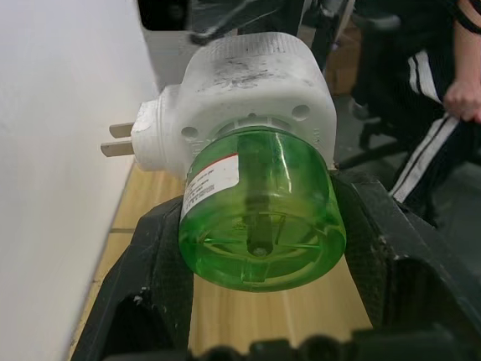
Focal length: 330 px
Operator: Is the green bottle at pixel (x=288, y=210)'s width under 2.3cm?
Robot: No
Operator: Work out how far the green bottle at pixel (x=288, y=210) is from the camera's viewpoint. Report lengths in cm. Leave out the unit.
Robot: 7.4
